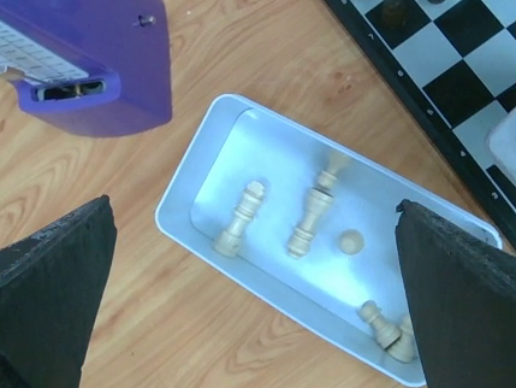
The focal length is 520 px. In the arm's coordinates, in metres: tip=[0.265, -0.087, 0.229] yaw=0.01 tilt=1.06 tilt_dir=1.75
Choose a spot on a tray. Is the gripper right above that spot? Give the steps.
Tray: at (258, 146)
Spot straight below the gripper: (348, 218)
Gap right in the image ≈ -0.063 m
Gap up in the image ≈ 0.051 m
Image right, in the arm's axes = (cos(yaw), sin(yaw)) = (cos(0.01), sin(0.01)) = (1.000, 0.010)
Image up, in the arm's axes = (-sin(yaw), cos(yaw)) = (-0.010, 1.000)
Move = gap right * image right + gap up * image up = -0.063 * (1.000, 0.010) + 0.051 * (-0.010, 1.000) = (-0.064, 0.050) m
Goal = tip + move = (0.265, -0.087) + (-0.064, 0.050) = (0.201, -0.037) m
Length of the move = sqrt((-0.064)^2 + 0.050^2) = 0.081 m
Lined up (within 0.02 m)? 0.081 >= 0.02, so no
